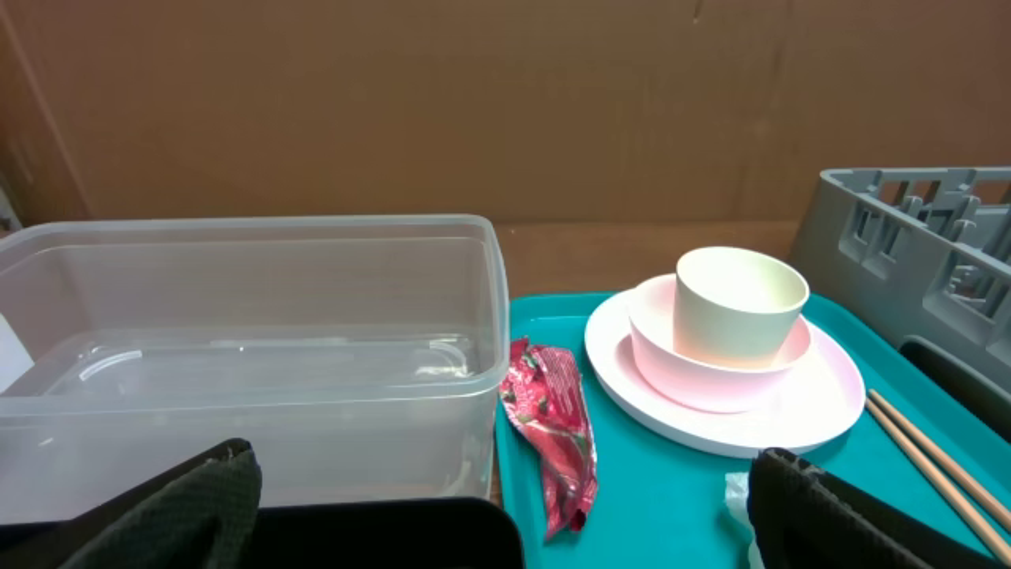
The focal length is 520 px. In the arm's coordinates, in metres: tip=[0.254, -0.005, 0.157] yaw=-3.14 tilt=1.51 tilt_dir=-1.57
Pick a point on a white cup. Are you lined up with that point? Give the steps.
White cup: pixel (743, 291)
Where the gripper would land if lowered vertically: below the image
Offset right in the image ≈ 0.148 m
Offset up in the image ≈ 0.209 m
Image right, in the arm's axes = (cos(yaw), sin(yaw)) = (cos(-3.14), sin(-3.14)) = (-1.000, -0.002)
Image up, in the arm's axes = (-sin(yaw), cos(yaw)) = (0.002, -1.000)
Move = offset right × image right + offset up × image up = 0.148 × (-1.000, -0.002) + 0.209 × (0.002, -1.000) = (-0.148, -0.209) m
Target = tip + move = (0.254, -0.005) + (-0.148, -0.209) = (0.106, -0.214) m
Length of the move = √((-0.148)² + (-0.209)²) = 0.256 m
Lined up (within 0.02 m)? 0.256 ≥ 0.02, so no
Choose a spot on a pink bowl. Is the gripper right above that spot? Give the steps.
Pink bowl: pixel (711, 388)
Where the gripper would land if lowered vertically: below the image
Offset right in the image ≈ 0.127 m
Offset up in the image ≈ 0.174 m
Image right, in the arm's axes = (cos(yaw), sin(yaw)) = (cos(-3.14), sin(-3.14)) = (-1.000, -0.002)
Image up, in the arm's axes = (-sin(yaw), cos(yaw)) = (0.002, -1.000)
Move = offset right × image right + offset up × image up = 0.127 × (-1.000, -0.002) + 0.174 × (0.002, -1.000) = (-0.127, -0.174) m
Target = tip + move = (0.254, -0.005) + (-0.127, -0.174) = (0.127, -0.179) m
Length of the move = √((-0.127)² + (-0.174)²) = 0.215 m
Lined up (within 0.02 m)? 0.215 ≥ 0.02, so no
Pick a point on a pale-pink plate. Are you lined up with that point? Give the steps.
Pale-pink plate: pixel (812, 411)
Where the gripper would land if lowered vertically: below the image
Offset right in the image ≈ 0.194 m
Offset up in the image ≈ 0.173 m
Image right, in the arm's axes = (cos(yaw), sin(yaw)) = (cos(-3.14), sin(-3.14)) = (-1.000, -0.002)
Image up, in the arm's axes = (-sin(yaw), cos(yaw)) = (0.002, -1.000)
Move = offset right × image right + offset up × image up = 0.194 × (-1.000, -0.002) + 0.173 × (0.002, -1.000) = (-0.194, -0.173) m
Target = tip + move = (0.254, -0.005) + (-0.194, -0.173) = (0.060, -0.178) m
Length of the move = √((-0.194)² + (-0.173)²) = 0.260 m
Lined up (within 0.02 m)? 0.260 ≥ 0.02, so no
